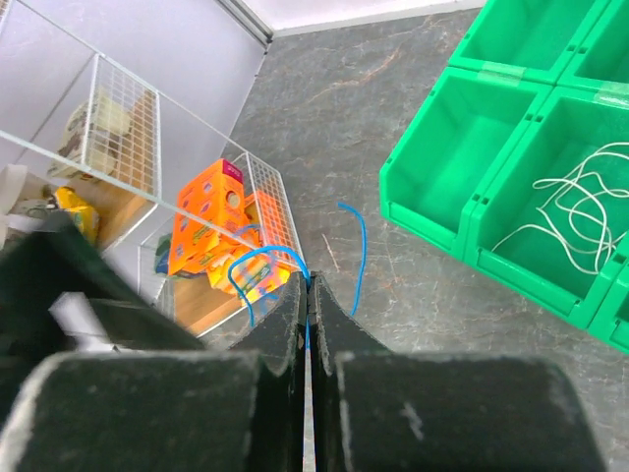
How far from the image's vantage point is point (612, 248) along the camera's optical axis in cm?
34.4

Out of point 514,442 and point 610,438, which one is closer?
point 514,442

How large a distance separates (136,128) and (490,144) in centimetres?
42.4

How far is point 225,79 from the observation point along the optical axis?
2.766 feet

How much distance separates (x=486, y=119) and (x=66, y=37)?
2.230 feet

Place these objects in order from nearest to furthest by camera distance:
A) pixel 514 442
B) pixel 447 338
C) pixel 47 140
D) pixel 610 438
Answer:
1. pixel 514 442
2. pixel 610 438
3. pixel 447 338
4. pixel 47 140

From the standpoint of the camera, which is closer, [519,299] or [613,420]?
[613,420]

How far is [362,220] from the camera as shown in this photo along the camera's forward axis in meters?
0.524

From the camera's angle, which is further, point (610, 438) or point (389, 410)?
point (610, 438)

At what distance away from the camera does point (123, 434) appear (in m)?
0.030

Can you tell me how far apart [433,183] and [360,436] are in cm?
48.1

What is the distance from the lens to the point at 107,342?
10.19 inches

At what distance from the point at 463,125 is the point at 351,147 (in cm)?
17.1

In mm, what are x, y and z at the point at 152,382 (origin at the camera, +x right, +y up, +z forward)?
(-14, -13, 33)

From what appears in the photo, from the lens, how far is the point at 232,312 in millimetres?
625

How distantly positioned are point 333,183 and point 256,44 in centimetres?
48.1

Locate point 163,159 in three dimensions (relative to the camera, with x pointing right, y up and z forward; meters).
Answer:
(-0.301, 0.155, 0.774)

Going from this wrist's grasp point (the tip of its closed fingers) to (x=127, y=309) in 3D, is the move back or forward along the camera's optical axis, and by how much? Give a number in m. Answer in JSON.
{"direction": "forward", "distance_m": 0.085}

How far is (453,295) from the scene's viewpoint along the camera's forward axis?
426 millimetres

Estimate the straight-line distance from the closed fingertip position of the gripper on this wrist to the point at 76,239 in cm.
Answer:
14.8

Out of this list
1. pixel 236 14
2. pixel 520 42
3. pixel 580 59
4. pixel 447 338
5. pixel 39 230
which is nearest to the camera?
pixel 39 230

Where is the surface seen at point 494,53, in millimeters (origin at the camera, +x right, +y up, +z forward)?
(218, 219, 455)

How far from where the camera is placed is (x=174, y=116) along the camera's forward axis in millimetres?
773

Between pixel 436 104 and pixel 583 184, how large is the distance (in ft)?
0.560

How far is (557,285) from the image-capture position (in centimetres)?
33.2

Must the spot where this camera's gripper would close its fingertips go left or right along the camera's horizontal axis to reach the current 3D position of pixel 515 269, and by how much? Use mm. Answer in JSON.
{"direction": "right", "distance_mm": 190}

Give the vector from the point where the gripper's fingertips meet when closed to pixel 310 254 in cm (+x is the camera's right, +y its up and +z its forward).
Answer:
(-0.2, -0.8, 42.3)
